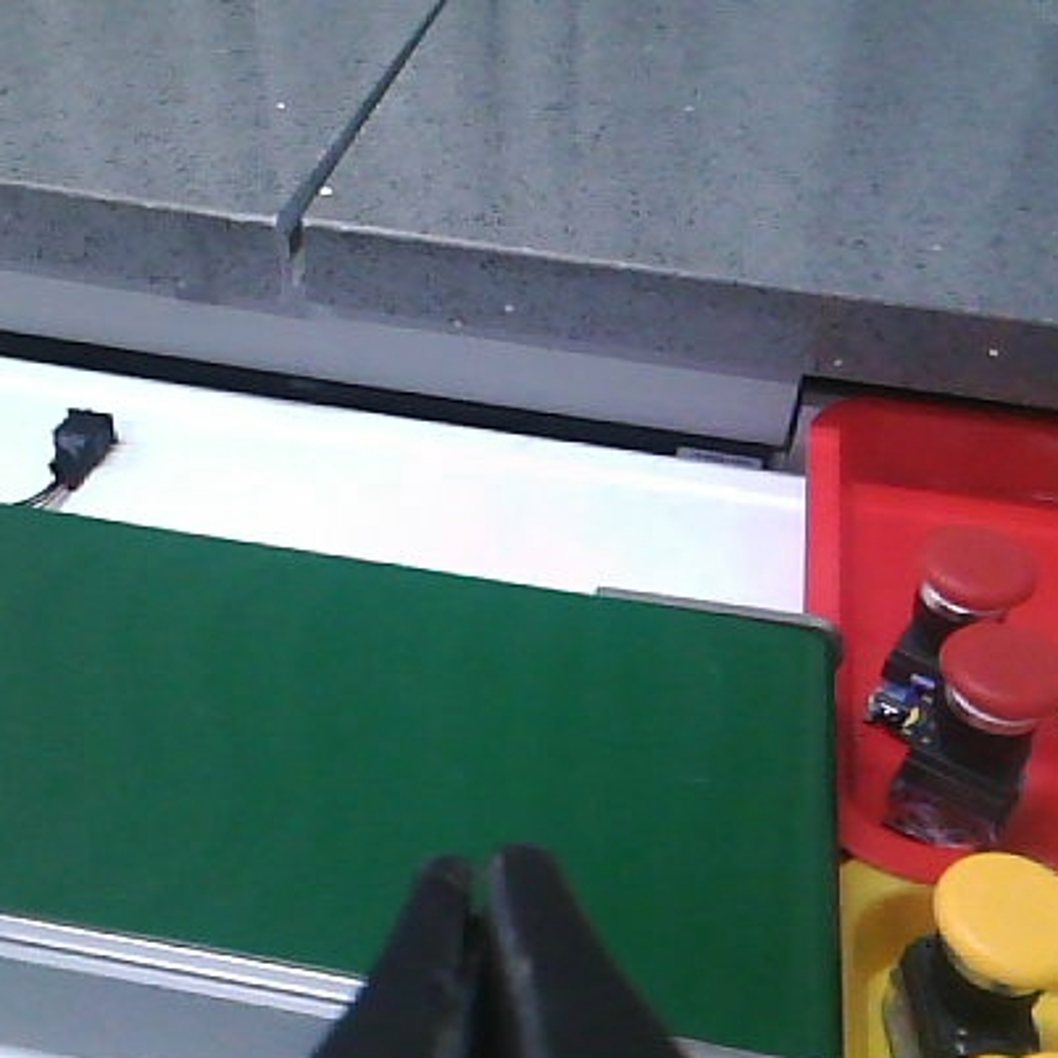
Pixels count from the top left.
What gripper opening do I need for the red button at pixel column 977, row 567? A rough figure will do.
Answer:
The red button at pixel column 977, row 567 has a width of 4 cm.
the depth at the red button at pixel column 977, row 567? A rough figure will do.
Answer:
From where the picture was taken, the red button at pixel column 977, row 567 is about 42 cm away.
